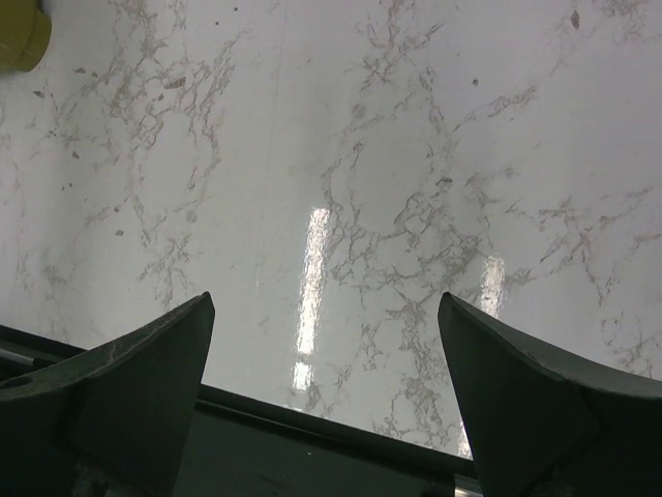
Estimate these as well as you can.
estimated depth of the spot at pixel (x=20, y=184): 47 centimetres
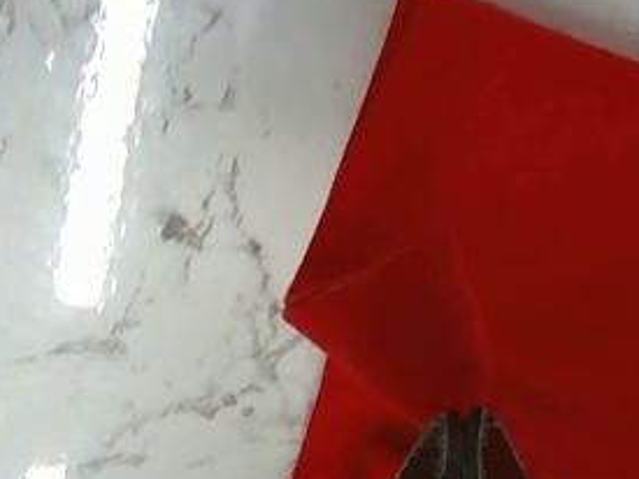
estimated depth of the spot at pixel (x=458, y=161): 20 centimetres
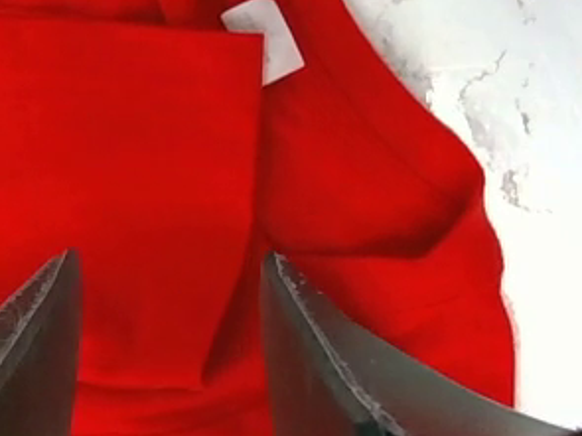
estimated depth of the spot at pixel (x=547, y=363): 26 centimetres
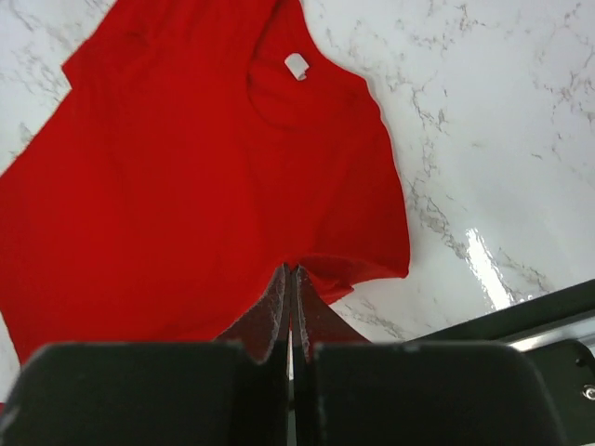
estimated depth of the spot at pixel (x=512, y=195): 30 centimetres
